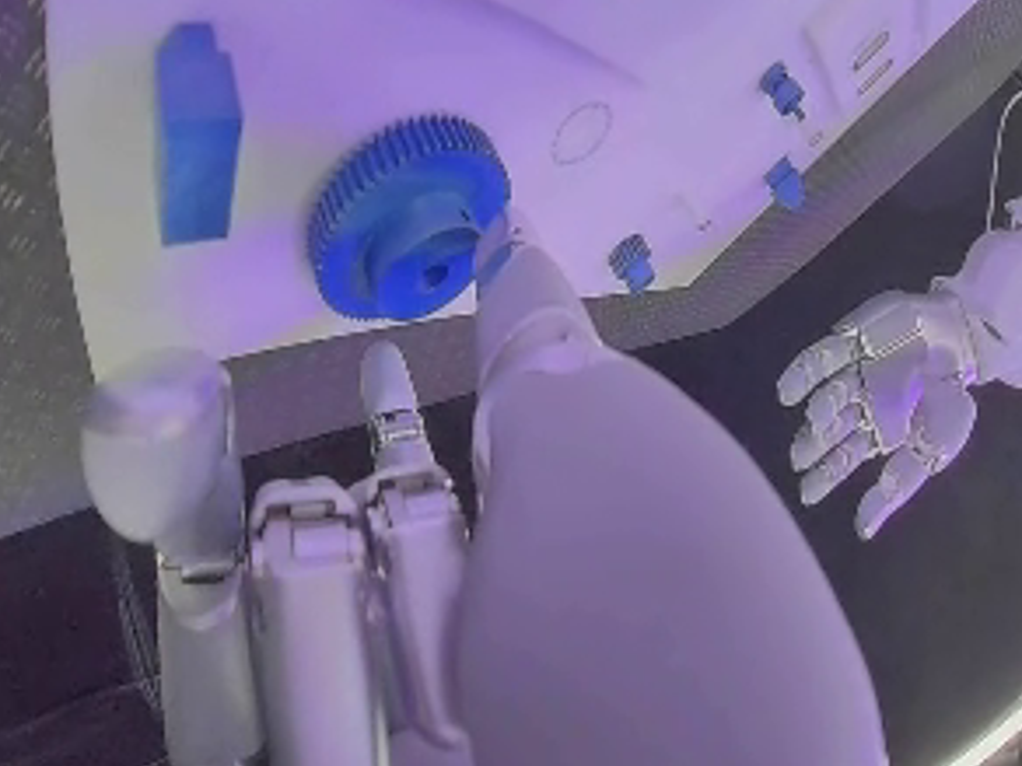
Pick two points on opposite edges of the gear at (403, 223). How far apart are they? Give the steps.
Actual size: about 5.7 cm
Endpoints: (326, 301), (487, 140)
Size in pixels = sqrt((487 - 326)^2 + (301 - 140)^2) = 228 px
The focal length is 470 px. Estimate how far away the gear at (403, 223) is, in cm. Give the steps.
Depth = focal length * actual size / size in pixels = 470 * 5.7 / 228 = 11.8 cm
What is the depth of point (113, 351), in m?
0.104
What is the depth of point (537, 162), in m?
0.151
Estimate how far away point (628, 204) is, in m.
0.210
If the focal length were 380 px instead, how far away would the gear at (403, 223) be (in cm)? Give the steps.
Depth = focal length * actual size / size in pixels = 380 * 5.7 / 228 = 9.5 cm
